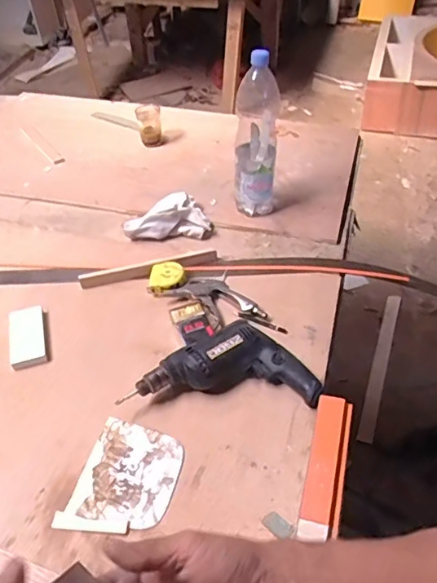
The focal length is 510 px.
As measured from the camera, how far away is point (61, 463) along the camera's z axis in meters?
0.732

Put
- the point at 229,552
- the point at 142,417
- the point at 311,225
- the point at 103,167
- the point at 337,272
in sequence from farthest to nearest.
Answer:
the point at 103,167
the point at 311,225
the point at 337,272
the point at 142,417
the point at 229,552

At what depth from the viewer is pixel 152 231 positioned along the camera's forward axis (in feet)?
3.461

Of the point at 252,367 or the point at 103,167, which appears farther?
the point at 103,167

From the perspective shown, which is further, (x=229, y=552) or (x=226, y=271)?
(x=226, y=271)

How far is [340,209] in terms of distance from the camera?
3.723 feet

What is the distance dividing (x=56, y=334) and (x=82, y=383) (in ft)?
0.385

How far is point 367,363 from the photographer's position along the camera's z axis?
6.187 ft

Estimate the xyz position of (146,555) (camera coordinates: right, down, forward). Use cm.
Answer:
(-5.1, 18.5, 36.1)

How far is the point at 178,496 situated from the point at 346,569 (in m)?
0.356

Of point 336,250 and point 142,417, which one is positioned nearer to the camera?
point 142,417

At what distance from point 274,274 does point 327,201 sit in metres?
0.285

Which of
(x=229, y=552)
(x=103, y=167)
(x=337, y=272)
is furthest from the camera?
(x=103, y=167)

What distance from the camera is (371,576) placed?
379 millimetres

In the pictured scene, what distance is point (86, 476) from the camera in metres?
0.718

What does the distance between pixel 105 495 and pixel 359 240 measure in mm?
1840

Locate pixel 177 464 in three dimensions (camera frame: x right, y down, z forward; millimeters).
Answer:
(-58, 245, 725)

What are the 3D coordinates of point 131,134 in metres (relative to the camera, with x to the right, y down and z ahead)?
(-0.245, -0.443, 1.415)

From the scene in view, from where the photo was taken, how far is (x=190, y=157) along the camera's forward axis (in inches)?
51.57

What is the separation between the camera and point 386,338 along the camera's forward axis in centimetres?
193.2

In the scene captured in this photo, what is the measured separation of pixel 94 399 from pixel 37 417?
0.295 feet

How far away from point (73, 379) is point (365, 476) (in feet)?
3.605

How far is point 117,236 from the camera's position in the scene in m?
1.093
